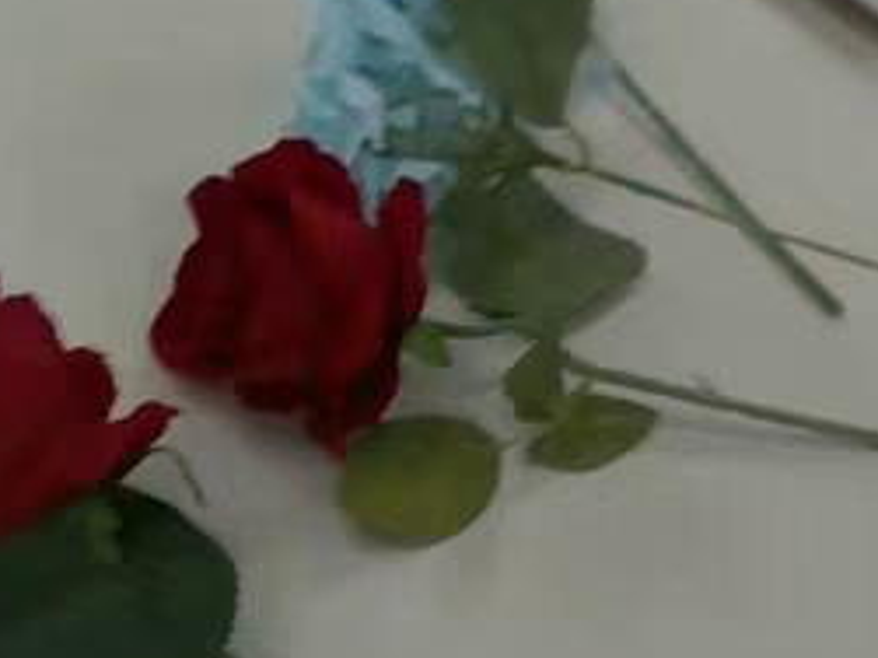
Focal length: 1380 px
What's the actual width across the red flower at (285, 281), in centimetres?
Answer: 7.0 cm
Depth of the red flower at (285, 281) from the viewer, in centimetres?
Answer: 39.3 cm
